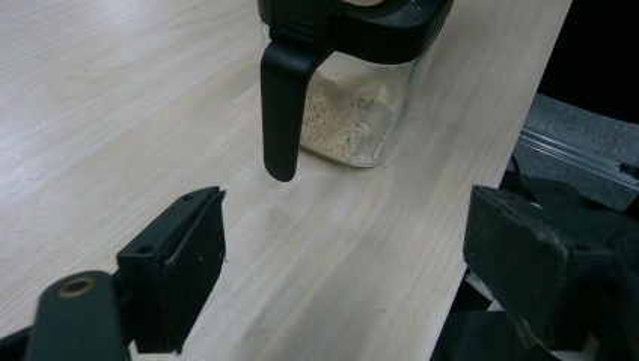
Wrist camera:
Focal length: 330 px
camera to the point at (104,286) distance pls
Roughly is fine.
The depth of the point at (104,286) is 6 centimeters.
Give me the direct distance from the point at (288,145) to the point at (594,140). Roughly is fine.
The actual distance between the point at (288,145) and the point at (594,140) is close to 126 centimeters.
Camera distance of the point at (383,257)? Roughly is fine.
The estimated depth of the point at (383,257) from the camera is 15 centimeters.
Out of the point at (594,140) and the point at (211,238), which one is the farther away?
In this photo, of the point at (594,140) and the point at (211,238), the more distant one is the point at (594,140).
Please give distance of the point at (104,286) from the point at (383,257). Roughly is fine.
A string stretched from the point at (104,286) to the point at (383,257) would measure 11 centimeters.
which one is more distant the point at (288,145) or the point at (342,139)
Comparing the point at (288,145) with the point at (342,139), the object at greater depth is the point at (342,139).
